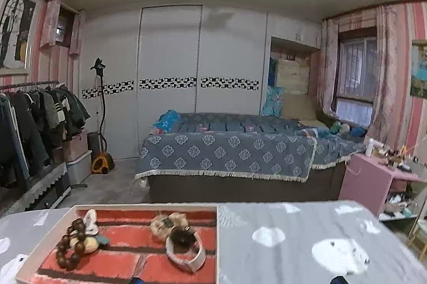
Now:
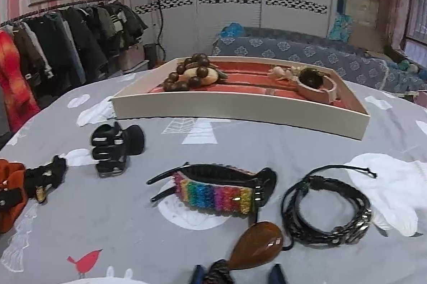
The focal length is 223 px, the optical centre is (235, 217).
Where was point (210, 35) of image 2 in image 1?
[149, 123]
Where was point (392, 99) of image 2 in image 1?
[293, 216]
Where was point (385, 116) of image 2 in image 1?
[267, 264]
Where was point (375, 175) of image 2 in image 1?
out of view
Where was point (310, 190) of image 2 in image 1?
out of view
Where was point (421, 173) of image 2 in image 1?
out of view
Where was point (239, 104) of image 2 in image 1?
out of view
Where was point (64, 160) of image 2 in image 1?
out of view
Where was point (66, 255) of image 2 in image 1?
out of view
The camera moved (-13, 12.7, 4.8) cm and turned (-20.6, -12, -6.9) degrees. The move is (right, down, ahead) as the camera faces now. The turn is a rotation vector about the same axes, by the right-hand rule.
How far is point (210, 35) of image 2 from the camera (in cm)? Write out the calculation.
Same point in image 1: (149, 123)
Lens distortion: too large to triangulate
Depth ≈ 243.9 cm
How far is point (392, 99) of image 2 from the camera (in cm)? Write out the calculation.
Same point in image 1: (293, 216)
Lens distortion: too large to triangulate
Depth ≈ 35.2 cm
